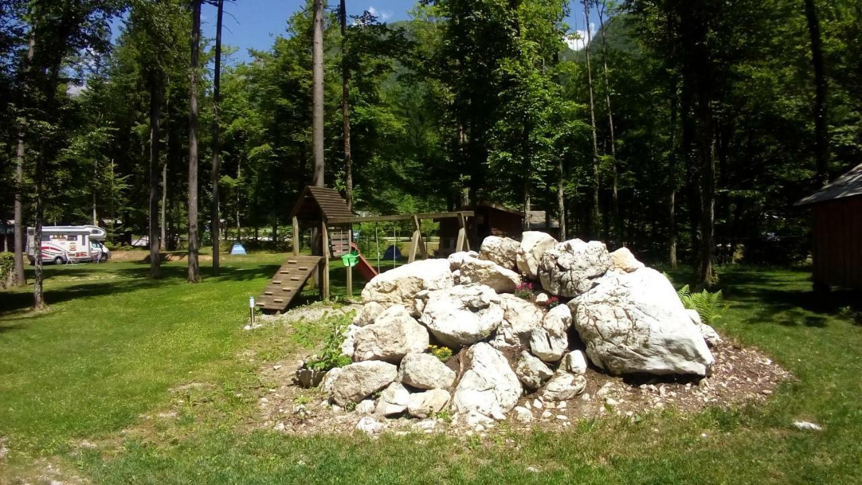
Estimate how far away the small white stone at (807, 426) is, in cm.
570.3
